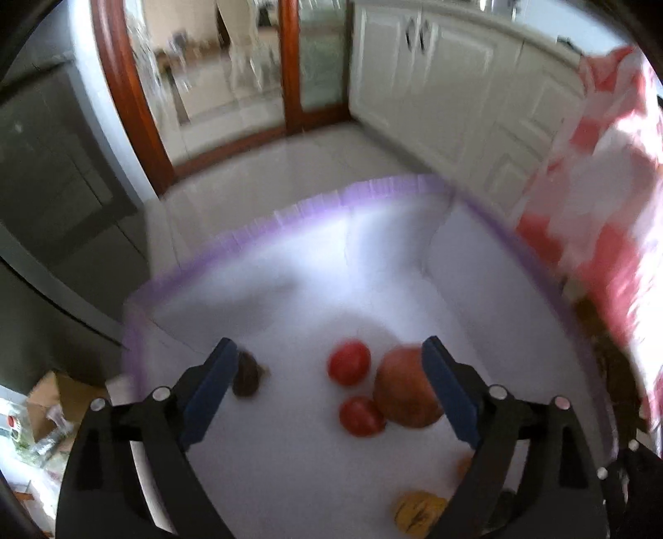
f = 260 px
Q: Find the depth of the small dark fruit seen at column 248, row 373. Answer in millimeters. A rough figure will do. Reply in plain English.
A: The camera is 188 millimeters from the small dark fruit seen at column 248, row 373.
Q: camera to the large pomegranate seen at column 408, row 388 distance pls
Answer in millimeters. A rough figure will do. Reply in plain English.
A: I'd say 147 millimeters.
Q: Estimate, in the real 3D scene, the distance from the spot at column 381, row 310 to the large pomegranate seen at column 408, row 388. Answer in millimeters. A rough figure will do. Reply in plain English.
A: Around 100 millimeters, point to point.
